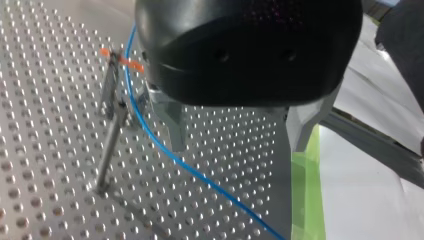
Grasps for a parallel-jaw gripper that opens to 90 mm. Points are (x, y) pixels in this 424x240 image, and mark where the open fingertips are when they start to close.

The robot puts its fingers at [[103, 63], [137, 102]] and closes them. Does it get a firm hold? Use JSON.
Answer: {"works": true}

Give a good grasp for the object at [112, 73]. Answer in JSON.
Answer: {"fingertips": [[65, 93], [150, 90]]}

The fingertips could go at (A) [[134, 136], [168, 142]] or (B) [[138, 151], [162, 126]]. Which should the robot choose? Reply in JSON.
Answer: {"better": "B", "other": "slips"}

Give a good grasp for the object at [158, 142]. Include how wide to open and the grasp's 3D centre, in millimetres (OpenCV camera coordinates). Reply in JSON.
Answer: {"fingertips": [[141, 144], [156, 130]], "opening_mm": 29, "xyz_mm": [-78, 9, 360]}

